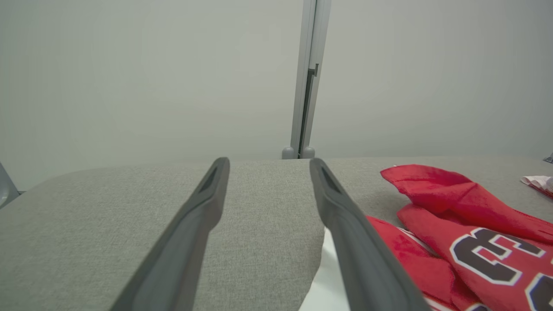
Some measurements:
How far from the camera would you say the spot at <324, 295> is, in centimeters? Around 17 centimeters.
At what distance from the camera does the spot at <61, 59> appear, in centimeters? Around 53 centimeters.
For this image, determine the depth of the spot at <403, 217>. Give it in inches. Roughly 9 inches.
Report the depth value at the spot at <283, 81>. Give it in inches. 24 inches or so.
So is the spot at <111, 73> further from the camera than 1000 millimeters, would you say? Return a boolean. false
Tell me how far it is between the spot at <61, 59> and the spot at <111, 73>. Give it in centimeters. Roughly 13 centimeters in a straight line.
